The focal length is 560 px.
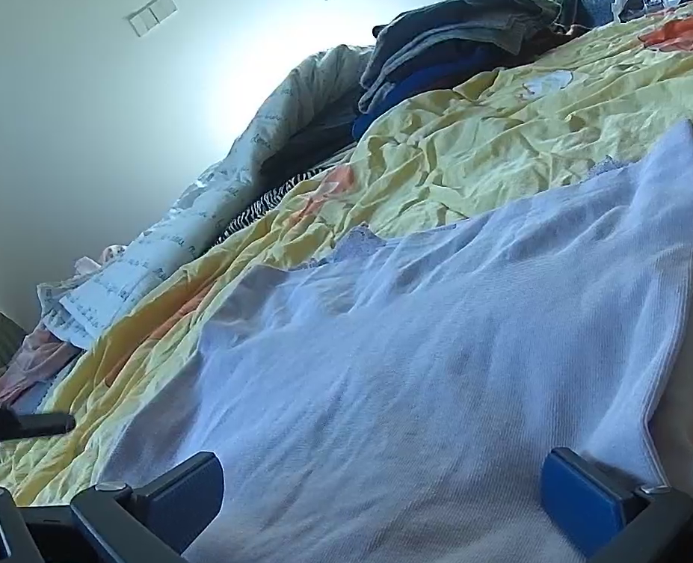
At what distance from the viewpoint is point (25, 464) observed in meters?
0.492

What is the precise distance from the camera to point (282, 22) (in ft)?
6.286

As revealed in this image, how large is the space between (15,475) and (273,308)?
366mm

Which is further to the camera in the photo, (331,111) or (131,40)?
(131,40)

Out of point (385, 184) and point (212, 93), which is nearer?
point (385, 184)

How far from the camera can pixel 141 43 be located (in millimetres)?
1843

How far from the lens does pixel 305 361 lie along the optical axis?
0.270m

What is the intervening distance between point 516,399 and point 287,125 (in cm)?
97.1

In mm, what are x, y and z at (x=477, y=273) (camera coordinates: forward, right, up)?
(244, 58, 4)

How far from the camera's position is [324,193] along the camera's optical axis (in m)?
0.564

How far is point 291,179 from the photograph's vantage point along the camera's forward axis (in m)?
0.946

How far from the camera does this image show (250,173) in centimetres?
99.9

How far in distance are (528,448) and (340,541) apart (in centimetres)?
5.9

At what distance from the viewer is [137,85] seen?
1880 mm

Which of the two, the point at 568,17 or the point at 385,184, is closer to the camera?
the point at 385,184

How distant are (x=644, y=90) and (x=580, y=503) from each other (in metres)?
0.345

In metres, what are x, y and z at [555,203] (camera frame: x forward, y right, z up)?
(0.258, 0.102, 0.039)
